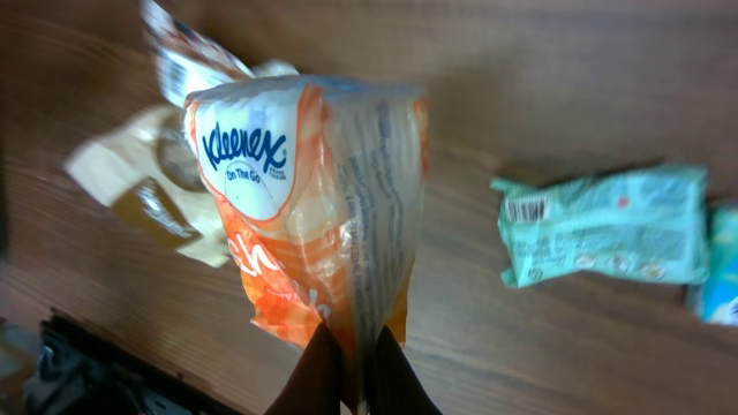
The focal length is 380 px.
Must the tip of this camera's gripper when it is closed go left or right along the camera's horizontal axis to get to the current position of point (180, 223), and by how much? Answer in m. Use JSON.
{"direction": "left", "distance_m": 0.156}

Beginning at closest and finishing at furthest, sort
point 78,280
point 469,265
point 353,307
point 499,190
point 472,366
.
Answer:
point 353,307 < point 499,190 < point 469,265 < point 472,366 < point 78,280

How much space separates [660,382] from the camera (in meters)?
0.273

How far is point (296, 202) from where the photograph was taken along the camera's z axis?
0.236 feet

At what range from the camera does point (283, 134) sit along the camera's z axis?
0.070 metres

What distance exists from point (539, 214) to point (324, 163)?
0.214 metres

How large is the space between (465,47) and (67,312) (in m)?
0.572

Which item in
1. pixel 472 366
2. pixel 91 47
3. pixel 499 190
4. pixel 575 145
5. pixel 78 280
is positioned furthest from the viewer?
pixel 78 280

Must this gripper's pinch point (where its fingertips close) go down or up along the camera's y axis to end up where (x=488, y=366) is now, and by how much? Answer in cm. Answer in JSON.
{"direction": "down", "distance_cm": 10.0}

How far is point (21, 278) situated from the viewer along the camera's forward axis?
498 millimetres

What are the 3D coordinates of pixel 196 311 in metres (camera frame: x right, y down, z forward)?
(-0.185, 0.116, 0.408)

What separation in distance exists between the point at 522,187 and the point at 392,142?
204 millimetres

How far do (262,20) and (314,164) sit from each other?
274mm

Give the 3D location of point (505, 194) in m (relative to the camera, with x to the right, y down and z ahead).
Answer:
(0.098, -0.008, 0.262)

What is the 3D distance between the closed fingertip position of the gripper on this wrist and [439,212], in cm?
20.7

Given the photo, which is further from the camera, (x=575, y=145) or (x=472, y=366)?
(x=472, y=366)

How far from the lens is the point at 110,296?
44.9 centimetres

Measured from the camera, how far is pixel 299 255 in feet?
0.246

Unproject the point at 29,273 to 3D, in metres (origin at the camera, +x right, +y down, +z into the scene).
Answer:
(-0.444, 0.090, 0.490)

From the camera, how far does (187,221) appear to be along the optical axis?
31.4 centimetres

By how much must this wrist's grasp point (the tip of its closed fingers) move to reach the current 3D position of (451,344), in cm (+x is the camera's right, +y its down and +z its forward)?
(7.4, 8.4, 22.5)

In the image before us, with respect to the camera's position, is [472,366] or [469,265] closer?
[469,265]

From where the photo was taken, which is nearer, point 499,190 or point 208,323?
point 499,190

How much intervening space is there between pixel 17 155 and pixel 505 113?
0.532 meters

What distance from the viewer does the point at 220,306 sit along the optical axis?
1.293ft

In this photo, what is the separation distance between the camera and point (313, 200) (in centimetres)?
7.1
